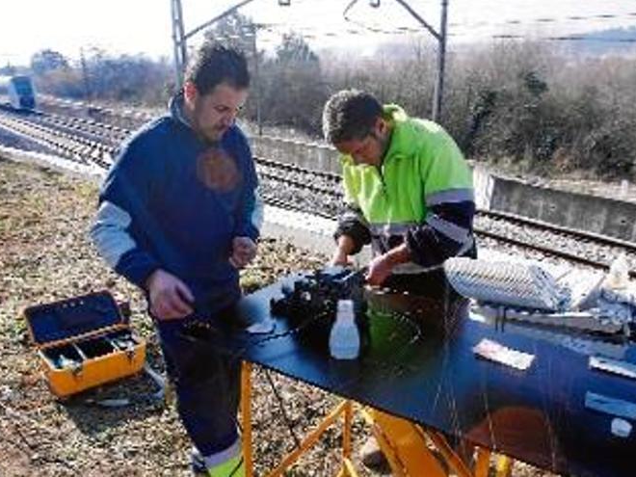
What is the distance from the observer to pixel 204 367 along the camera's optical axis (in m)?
2.72

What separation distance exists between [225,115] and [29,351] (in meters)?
3.77

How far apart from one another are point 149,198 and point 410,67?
125ft

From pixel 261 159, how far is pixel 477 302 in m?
16.7

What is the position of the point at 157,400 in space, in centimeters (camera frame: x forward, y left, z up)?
(459, 116, -117)

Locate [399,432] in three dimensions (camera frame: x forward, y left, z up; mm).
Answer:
(2454, -311, -741)

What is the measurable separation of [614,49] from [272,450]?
7973 centimetres

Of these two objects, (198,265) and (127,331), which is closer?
(198,265)

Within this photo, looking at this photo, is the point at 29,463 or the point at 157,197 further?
the point at 29,463

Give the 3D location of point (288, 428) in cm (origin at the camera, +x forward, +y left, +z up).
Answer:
(416, 19, -124)

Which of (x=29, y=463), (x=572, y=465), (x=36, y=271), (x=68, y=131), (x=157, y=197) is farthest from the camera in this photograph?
(x=68, y=131)

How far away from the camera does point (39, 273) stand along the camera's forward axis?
7606mm

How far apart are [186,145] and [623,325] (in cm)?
179

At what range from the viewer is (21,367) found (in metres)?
5.09

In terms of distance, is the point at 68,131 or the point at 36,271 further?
the point at 68,131

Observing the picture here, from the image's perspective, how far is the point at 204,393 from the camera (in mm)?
2725

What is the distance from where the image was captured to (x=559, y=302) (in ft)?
7.33

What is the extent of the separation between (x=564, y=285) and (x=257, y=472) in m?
2.29

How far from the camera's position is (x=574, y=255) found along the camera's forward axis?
918cm

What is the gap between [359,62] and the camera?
46885 mm

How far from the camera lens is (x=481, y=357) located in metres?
2.34

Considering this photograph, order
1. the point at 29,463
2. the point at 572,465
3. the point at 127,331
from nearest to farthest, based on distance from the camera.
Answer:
the point at 572,465
the point at 29,463
the point at 127,331

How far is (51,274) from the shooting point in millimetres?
7580
